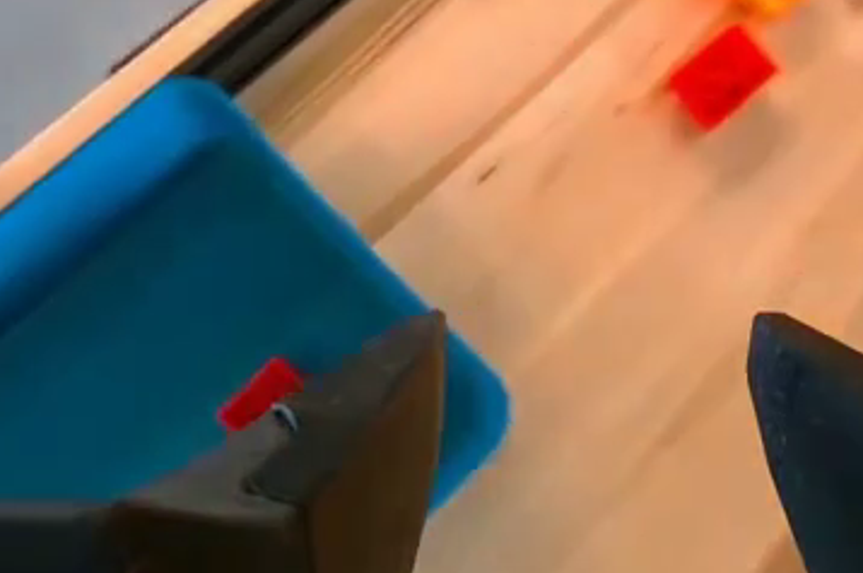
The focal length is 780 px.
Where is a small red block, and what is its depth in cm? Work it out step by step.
Pixel: (731, 66)
Edges: (686, 108), (758, 44)
Apparent size = √((758 - 686)² + (108 - 44)²) = 96 px
Actual size ≈ 4.7 cm
Depth = focal length · actual size / apparent size = 780 · 4.7 / 96 = 38.2 cm
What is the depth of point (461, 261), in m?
0.358
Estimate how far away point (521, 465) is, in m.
0.343
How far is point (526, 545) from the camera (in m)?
0.337
